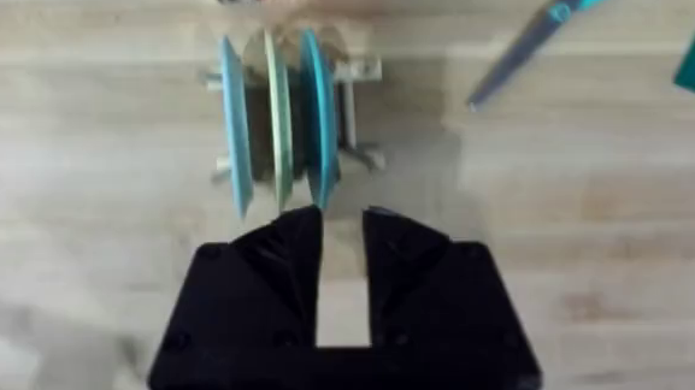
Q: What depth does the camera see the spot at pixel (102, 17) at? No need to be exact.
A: 32 centimeters
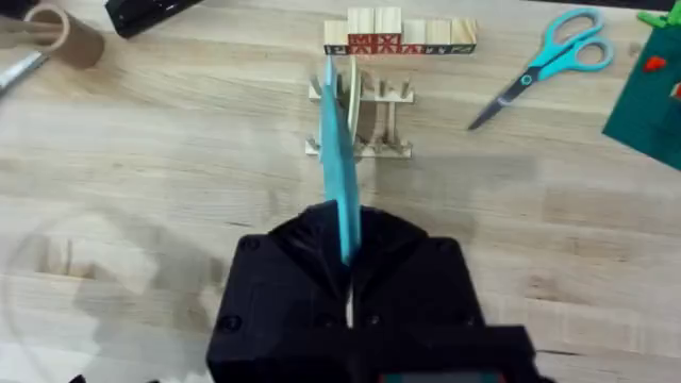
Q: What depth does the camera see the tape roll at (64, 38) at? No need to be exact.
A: 45 centimeters
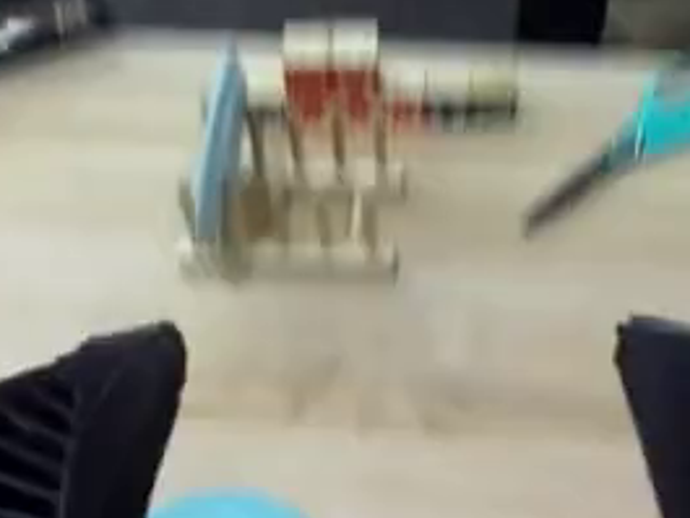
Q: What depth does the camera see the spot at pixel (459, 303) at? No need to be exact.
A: 54 centimeters
